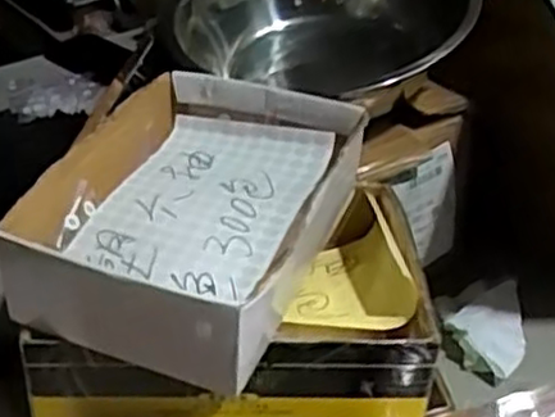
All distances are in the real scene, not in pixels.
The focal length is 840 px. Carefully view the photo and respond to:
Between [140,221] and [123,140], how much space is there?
8.4 cm

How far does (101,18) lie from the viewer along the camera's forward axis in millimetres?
1310

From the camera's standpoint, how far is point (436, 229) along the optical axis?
0.724 meters

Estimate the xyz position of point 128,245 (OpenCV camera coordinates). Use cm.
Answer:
(-9.3, 2.3, 51.8)

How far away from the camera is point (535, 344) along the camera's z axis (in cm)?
72.7

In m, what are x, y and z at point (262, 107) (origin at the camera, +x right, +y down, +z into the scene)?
(-0.012, -0.073, 0.614)

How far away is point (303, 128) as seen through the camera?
1.951 ft

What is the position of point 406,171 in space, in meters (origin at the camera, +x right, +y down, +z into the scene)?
(0.101, -0.029, 0.681)

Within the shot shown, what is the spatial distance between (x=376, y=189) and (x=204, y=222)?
15.7cm

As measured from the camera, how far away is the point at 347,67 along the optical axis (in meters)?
0.772

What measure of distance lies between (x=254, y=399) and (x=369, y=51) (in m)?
0.360

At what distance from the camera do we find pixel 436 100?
711 millimetres

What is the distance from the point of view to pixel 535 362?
2.357 feet

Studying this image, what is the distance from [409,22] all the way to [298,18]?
11.1cm

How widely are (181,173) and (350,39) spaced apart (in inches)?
10.16

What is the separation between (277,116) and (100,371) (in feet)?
0.745

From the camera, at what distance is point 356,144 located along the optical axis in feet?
1.804

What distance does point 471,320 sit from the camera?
69.5 cm
